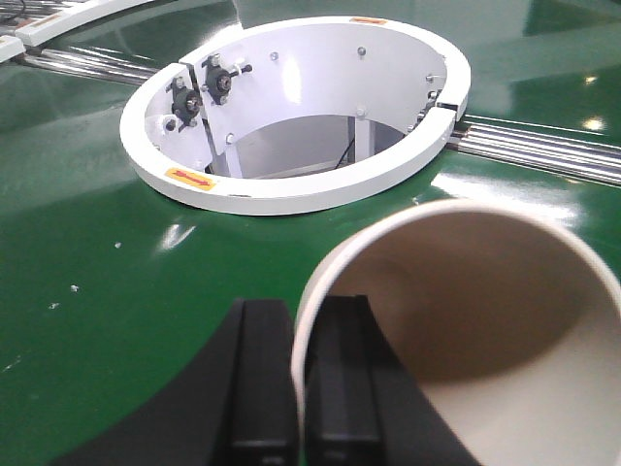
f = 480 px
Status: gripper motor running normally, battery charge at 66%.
Q: If I drew a straight line from the spot at pixel (47, 371) to the cream plastic cup at pixel (505, 321), how long would it be? Reply in plain English.
A: A string stretched from the spot at pixel (47, 371) to the cream plastic cup at pixel (505, 321) would measure 49.2 cm.
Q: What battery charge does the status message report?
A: 66%
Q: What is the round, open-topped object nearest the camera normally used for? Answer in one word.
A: Drinking
Q: does the camera sit more than 80 cm from the spot at pixel (537, 20)
A: Yep
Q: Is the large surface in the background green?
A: Yes, the large background surface is green.
Q: Would you say the cream plastic cup at pixel (505, 321) or the spot at pixel (464, 15) is farther from the camera? Reply in plain English.
A: Between the cream plastic cup at pixel (505, 321) and the spot at pixel (464, 15), the greater distance from the camera belongs to the spot at pixel (464, 15).
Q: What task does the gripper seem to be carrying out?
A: Holding a cup
